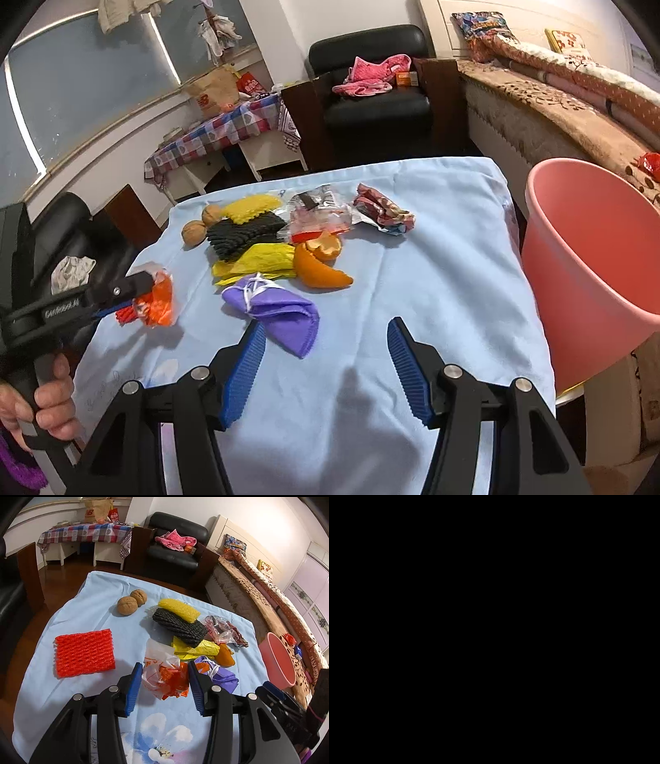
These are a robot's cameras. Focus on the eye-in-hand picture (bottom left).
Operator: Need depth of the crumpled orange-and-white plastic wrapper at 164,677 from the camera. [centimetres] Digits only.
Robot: 11.4
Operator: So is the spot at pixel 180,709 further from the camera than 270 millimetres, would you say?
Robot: no
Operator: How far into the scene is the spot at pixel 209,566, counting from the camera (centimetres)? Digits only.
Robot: 113.7
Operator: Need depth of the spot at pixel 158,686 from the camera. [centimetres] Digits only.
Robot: 11.4
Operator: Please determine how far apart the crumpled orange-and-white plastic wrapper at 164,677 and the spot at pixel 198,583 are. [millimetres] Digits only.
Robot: 1370
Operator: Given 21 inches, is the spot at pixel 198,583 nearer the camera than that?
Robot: no
